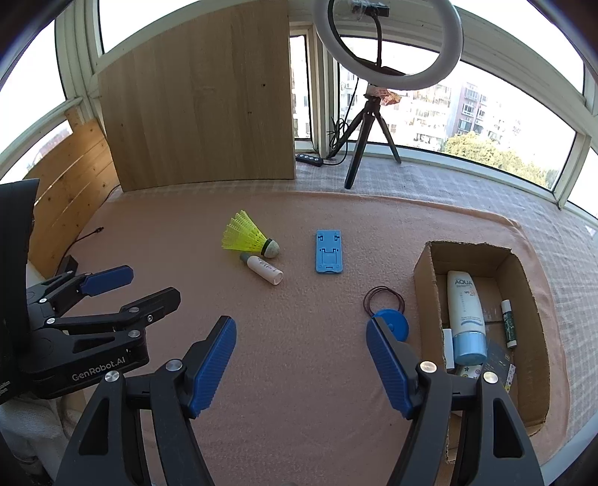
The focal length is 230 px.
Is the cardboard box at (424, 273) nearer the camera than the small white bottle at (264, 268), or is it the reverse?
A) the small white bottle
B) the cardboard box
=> B)
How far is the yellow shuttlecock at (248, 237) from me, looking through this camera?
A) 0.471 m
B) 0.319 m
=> B)
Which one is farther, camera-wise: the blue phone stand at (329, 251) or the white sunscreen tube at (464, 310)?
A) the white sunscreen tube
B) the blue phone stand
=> B)
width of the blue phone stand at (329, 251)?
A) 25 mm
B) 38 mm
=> B)
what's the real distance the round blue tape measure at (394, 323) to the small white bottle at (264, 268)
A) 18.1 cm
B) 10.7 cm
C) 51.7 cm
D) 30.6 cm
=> A)
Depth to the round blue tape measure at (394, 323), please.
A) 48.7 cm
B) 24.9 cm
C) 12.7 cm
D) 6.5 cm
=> B)
